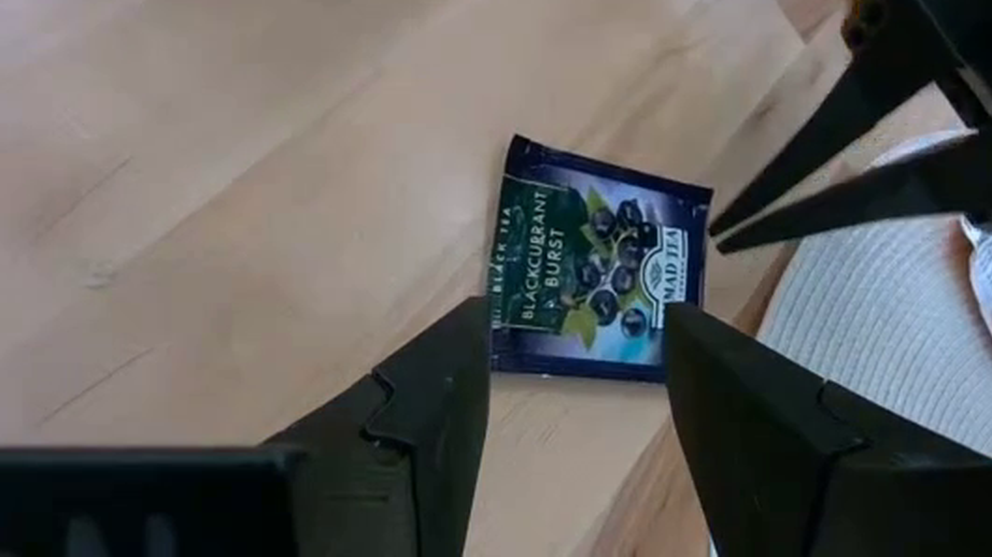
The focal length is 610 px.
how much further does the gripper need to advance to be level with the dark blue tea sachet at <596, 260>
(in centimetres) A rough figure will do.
Around 7cm forward.
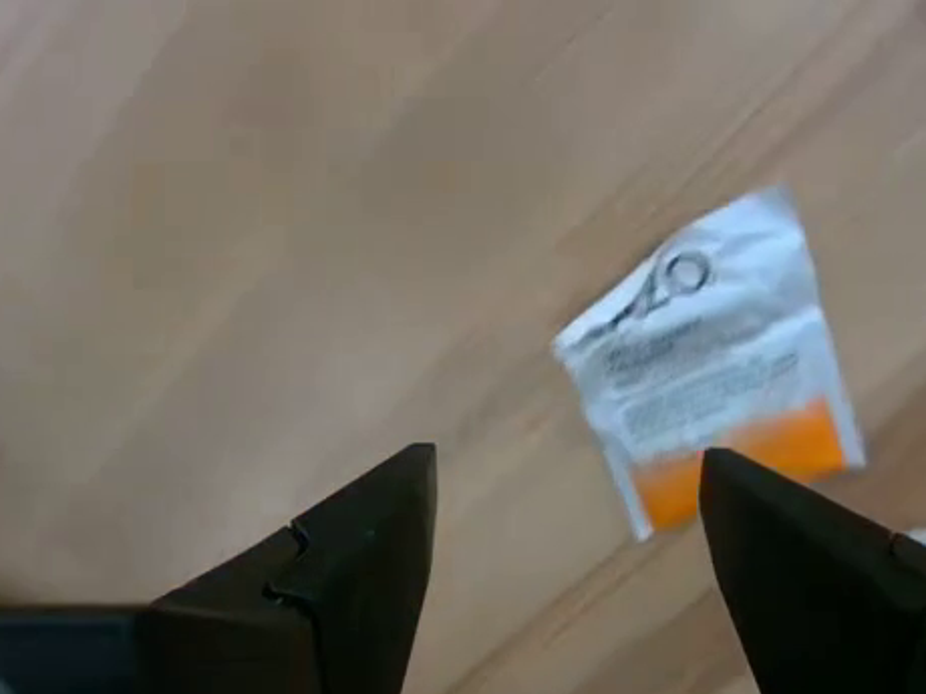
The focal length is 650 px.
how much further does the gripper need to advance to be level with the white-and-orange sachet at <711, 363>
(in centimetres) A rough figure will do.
Around 6cm forward.
